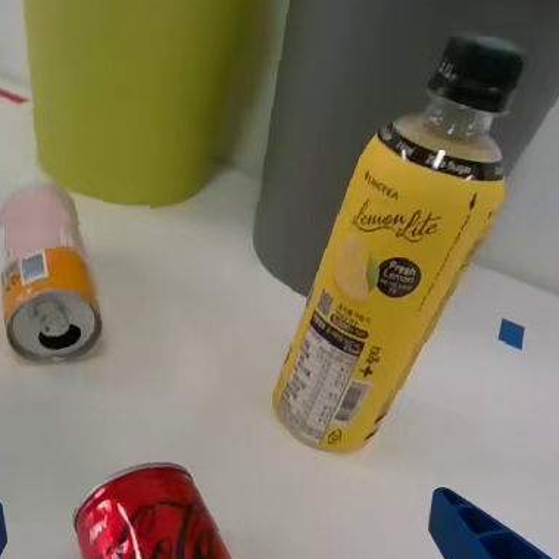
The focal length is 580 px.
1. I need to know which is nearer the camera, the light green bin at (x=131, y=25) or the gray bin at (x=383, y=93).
the gray bin
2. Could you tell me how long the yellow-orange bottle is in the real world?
roughly 0.21 m
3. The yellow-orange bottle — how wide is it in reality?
roughly 0.06 m
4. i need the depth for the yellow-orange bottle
roughly 0.25 m
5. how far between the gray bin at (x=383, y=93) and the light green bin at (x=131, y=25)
roughly 0.19 m
